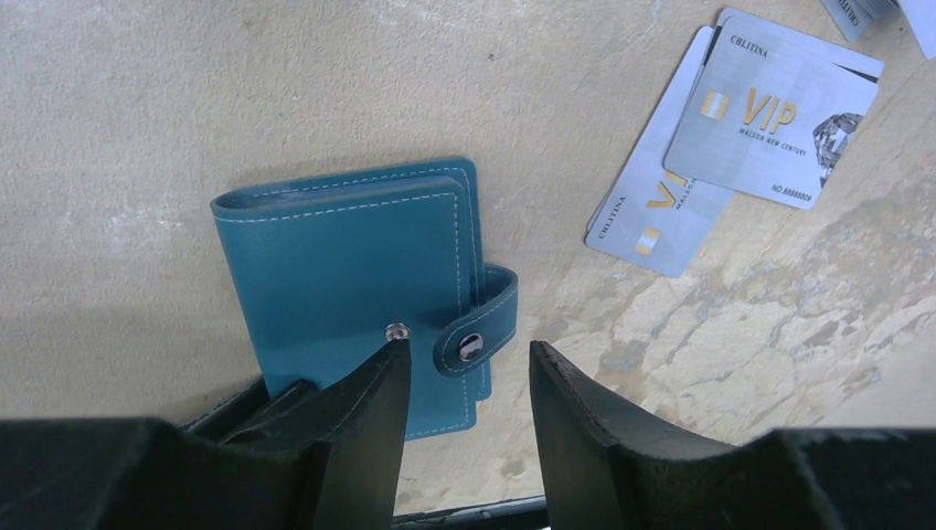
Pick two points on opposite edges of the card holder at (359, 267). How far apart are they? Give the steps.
Actual span ≈ 8.9 cm
Edge pixels: (248, 326), (517, 282)
Span in the image = √((517 − 248)² + (326 − 282)²) = 273 px
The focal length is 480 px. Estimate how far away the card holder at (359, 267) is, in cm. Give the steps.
Distance = focal length × actual span ÷ span in the image = 480 × 8.9 ÷ 273 = 15.6 cm
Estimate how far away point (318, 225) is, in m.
0.14
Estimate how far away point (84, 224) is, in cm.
13.6
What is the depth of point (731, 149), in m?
0.19
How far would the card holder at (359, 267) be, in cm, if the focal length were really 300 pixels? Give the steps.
Distance = focal length × actual span ÷ span in the image = 300 × 8.9 ÷ 273 = 9.8 cm
